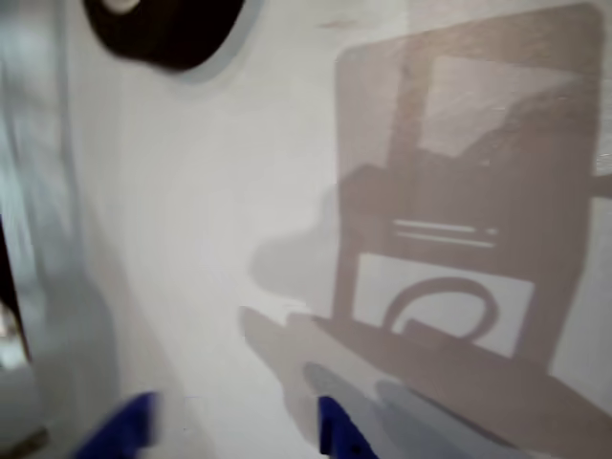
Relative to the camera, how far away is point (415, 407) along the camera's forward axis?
7.3 cm

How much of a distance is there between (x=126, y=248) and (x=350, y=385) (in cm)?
10.2

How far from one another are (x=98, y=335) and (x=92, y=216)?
62 mm

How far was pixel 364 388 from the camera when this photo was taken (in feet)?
0.263

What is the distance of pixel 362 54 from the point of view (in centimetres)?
5.8

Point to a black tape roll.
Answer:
(162, 30)

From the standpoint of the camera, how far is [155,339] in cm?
13.6

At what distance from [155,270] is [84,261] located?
0.057 meters

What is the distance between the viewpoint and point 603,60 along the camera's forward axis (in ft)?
0.131

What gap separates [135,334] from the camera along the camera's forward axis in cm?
14.4

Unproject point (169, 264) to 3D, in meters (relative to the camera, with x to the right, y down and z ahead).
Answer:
(-0.048, 0.011, 0.118)

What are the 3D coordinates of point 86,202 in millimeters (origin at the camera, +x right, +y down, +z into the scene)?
(-94, -14, 145)

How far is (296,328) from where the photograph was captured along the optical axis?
88 millimetres

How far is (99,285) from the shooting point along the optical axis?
0.152 m
